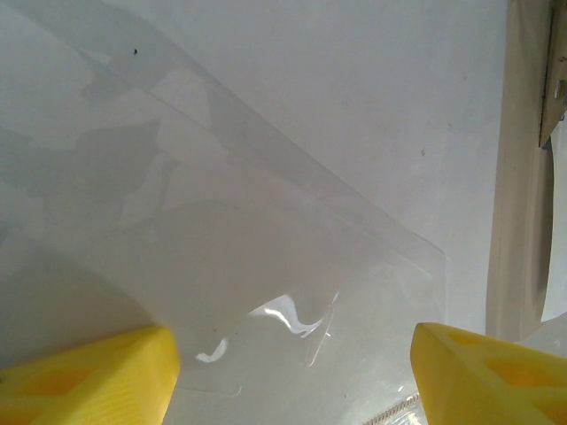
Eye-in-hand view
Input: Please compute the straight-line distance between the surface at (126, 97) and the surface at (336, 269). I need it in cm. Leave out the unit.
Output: 8.1
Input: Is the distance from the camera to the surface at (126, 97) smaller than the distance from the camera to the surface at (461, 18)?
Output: yes
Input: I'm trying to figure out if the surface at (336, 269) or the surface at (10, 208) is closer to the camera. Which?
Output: surface at (10, 208)
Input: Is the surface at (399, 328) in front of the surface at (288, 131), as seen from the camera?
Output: no
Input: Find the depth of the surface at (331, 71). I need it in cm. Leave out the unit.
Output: 10.7
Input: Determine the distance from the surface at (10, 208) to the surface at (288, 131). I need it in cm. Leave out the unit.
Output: 7.0
